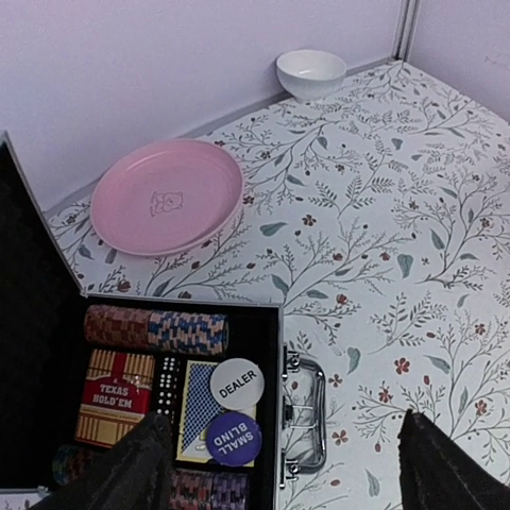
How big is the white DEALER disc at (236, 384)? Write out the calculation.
Physical span ≈ 4.5 cm
Edges: (210, 384), (264, 384)
Apparent span = 264 − 210 = 54 px
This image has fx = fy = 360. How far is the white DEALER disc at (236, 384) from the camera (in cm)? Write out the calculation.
Distance from the camera = focal length × physical span / apparent span = 360 × 4.5 / 54 = 30.0 cm
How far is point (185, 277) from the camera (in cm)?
38.5
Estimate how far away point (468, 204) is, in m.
0.458
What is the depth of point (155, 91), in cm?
46.5
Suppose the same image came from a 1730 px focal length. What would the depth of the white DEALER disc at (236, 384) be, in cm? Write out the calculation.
Distance from the camera = focal length × physical span / apparent span = 1730 × 4.5 / 54 = 144.2 cm
